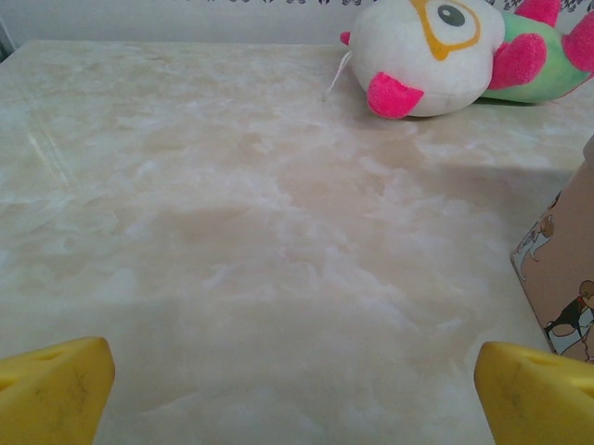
Is the plush toy @ column 445, row 51 nearer than 0.45m to the camera or not?
=> Yes.
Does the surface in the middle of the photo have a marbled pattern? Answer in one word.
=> Yes
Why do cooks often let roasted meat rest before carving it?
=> Resting helps the meat hold on to its juices when it is sliced.
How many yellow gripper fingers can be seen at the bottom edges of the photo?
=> There are two yellow gripper fingers.
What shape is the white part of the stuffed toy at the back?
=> Rounded, like a ball
